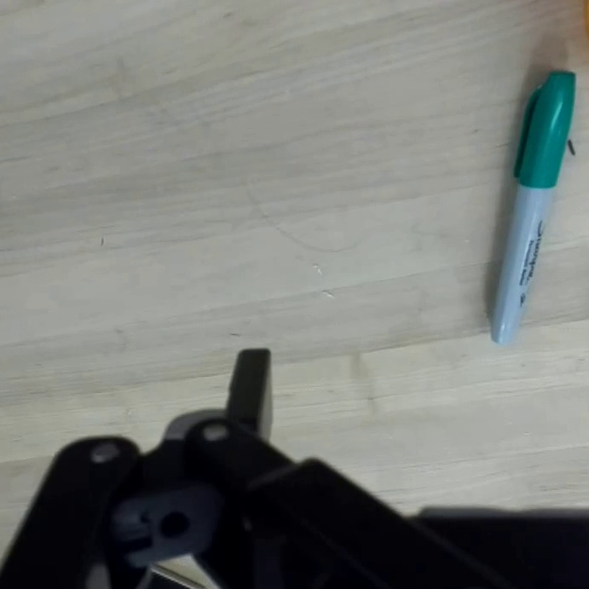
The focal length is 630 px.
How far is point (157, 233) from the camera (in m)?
0.340
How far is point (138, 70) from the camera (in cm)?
30.4
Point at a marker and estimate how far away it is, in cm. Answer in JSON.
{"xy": [549, 109], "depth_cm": 27.9}
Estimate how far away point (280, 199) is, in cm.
32.5
